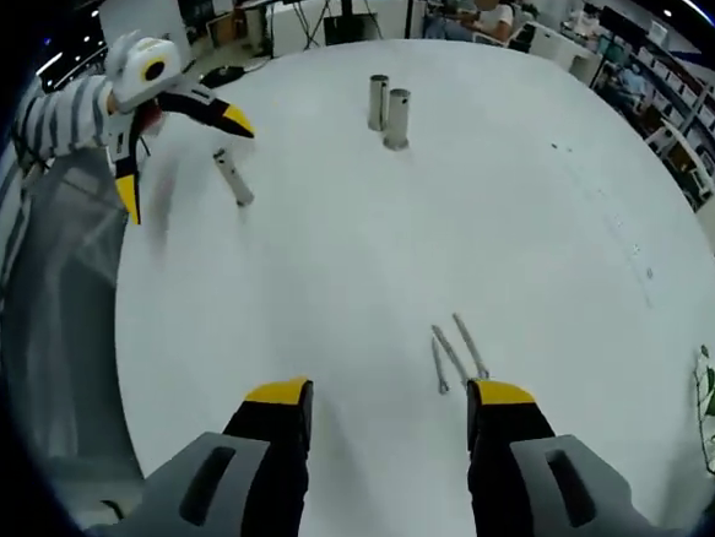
Roughly how far is the cotter pins seen at <451, 353> from the surface at <447, 433> in the actual scene?
A. 15.0 centimeters
B. 9.2 centimeters
C. 3.5 centimeters
D. 5.6 centimeters
D. 5.6 centimeters

Which of the cotter pins seen at <451, 353> and the surface at <429, 232> is the camera farther from?
A. the cotter pins seen at <451, 353>
B. the surface at <429, 232>
B. the surface at <429, 232>

The surface at <263, 177> closer than 12 centimeters to the lens?
A. Yes
B. No
B. No

